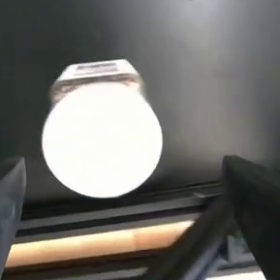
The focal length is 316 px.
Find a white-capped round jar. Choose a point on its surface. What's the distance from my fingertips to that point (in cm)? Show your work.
Where the fingertips would meet: pixel (127, 171), depth ≈ 10.9 cm
White-capped round jar: pixel (103, 137), depth ≈ 12.8 cm
Ahead = object depth - fingertip depth = 12.8 - 10.9 = 1.9 cm
Right of the fingertips ≈ -0.8 cm
Down from the fingertips ≈ -1.0 cm
Straight-line distance = √(ahead² + right² + down²) = √(1.9² + (-0.8)² + (-1.0)²) = 2.3 cm
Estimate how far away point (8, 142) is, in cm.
24.0
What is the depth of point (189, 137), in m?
0.238
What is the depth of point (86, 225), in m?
0.242
